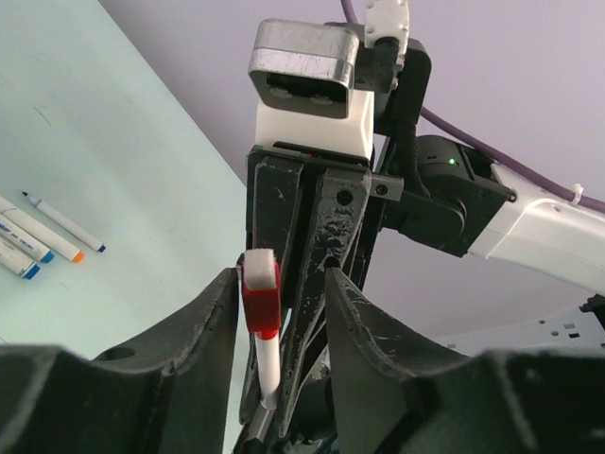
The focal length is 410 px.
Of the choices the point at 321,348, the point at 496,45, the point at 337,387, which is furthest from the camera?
the point at 496,45

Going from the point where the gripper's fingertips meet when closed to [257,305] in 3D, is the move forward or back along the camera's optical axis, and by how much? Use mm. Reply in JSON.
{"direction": "back", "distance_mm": 19}

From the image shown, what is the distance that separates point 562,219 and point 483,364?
0.945 feet

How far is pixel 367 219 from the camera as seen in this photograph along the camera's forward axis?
8.69 inches

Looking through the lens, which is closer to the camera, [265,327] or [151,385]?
[151,385]

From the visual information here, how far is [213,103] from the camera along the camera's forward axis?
67.4cm

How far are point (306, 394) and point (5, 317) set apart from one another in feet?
1.05

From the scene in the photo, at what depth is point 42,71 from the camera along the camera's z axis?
44.6 cm

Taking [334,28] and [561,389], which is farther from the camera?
[334,28]

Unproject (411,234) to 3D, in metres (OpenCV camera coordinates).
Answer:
(0.073, 0.005, 0.276)

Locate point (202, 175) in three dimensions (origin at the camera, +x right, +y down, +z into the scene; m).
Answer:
(-0.148, -0.076, 0.596)

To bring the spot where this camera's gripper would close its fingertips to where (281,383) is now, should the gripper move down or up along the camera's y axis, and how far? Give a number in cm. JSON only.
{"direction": "down", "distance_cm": 5.3}

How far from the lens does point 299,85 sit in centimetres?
16.8

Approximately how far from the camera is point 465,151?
0.30 metres

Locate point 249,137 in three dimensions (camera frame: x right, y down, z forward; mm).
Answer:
(-91, -151, 686)

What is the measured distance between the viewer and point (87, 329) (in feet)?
1.15

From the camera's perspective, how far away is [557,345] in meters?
0.38

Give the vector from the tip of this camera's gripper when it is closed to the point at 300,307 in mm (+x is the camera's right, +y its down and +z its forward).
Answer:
(6, 20, 43)

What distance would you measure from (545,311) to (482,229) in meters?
0.55

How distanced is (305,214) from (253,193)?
28mm

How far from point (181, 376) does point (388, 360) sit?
0.03 m

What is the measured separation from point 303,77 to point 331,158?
0.167 feet

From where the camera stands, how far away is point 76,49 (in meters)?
0.51

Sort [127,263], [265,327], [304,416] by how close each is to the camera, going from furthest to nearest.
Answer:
1. [304,416]
2. [127,263]
3. [265,327]

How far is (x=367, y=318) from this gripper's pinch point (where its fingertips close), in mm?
58

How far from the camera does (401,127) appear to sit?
255mm
